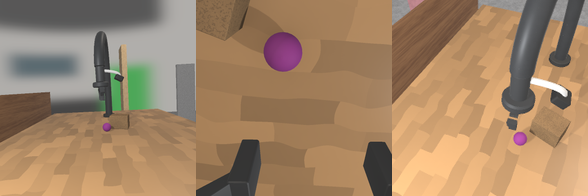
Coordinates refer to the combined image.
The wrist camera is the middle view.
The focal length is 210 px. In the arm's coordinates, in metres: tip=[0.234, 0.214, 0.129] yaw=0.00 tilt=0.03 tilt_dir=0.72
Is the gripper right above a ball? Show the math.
Ball: at (283, 52)
Where the gripper would land: (302, 63)
Offset right in the image ≈ -0.022 m
Offset up in the image ≈ 0.026 m
Image right, in the arm's axes = (cos(yaw), sin(yaw)) = (cos(0.00), sin(0.00)) = (1.000, 0.000)
Image up, in the arm's axes = (-sin(yaw), cos(yaw)) = (0.000, 1.000)
Move = offset right · image right + offset up · image up = -0.022 · (1.000, 0.000) + 0.026 · (0.000, 1.000) = (-0.022, 0.026) m
Goal = tip + move = (0.234, 0.214) + (-0.022, 0.026) = (0.212, 0.240) m
Length of the move = √((-0.022)² + 0.026²) = 0.034 m
Lined up (within 0.02 m)? 0.034 ≥ 0.02, so no
